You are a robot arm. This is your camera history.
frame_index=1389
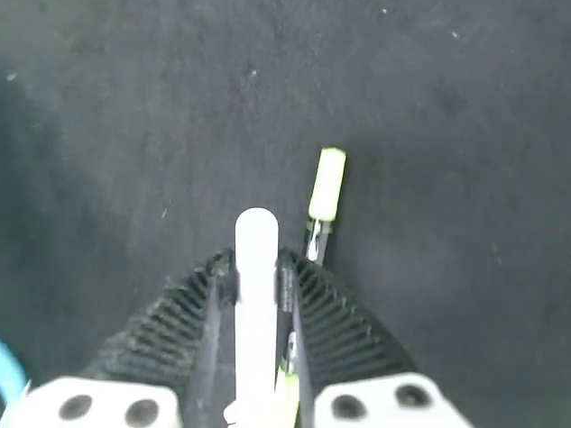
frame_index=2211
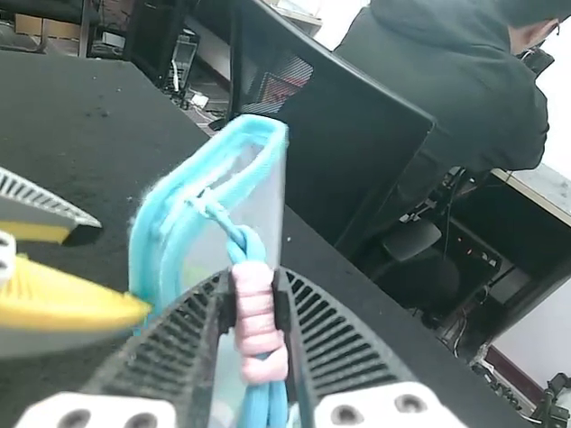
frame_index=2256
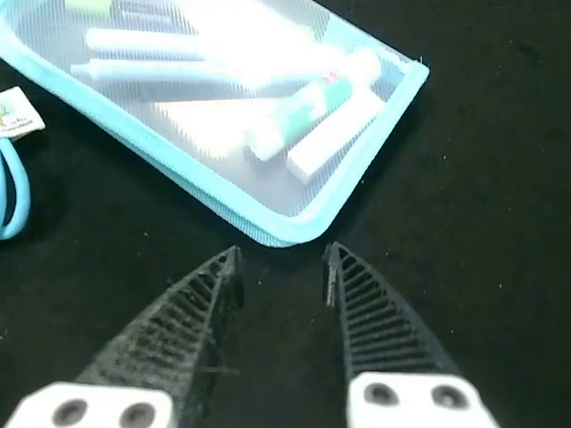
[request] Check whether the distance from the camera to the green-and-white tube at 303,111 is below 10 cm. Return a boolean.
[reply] False
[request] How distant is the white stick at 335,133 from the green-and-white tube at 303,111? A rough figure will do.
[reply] 2 cm.
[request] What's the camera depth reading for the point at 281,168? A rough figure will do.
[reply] 22 cm.
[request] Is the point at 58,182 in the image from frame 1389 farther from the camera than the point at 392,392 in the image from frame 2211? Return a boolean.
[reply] True
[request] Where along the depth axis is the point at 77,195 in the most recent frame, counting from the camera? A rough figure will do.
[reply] 21 cm.
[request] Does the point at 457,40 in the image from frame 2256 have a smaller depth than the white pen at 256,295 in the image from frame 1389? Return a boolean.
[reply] False
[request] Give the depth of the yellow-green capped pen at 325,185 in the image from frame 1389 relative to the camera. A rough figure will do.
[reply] 16 cm.
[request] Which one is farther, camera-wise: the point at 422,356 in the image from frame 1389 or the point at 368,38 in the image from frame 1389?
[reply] The point at 422,356 in the image from frame 1389.
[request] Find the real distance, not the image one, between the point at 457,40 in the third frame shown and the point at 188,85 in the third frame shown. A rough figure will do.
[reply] 17 cm.
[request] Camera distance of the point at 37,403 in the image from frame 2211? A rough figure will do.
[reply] 25 cm.
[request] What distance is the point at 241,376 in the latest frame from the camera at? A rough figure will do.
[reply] 19 cm.
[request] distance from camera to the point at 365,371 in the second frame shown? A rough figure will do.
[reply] 9 cm.
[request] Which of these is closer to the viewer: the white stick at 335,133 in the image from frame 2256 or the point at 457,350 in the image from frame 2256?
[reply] The point at 457,350 in the image from frame 2256.
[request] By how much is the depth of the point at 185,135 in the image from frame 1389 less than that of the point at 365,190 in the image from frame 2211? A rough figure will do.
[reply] 56 cm.
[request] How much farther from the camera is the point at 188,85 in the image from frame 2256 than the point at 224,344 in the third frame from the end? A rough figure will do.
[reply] 5 cm.
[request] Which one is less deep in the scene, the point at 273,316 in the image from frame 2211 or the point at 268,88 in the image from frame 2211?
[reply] The point at 273,316 in the image from frame 2211.
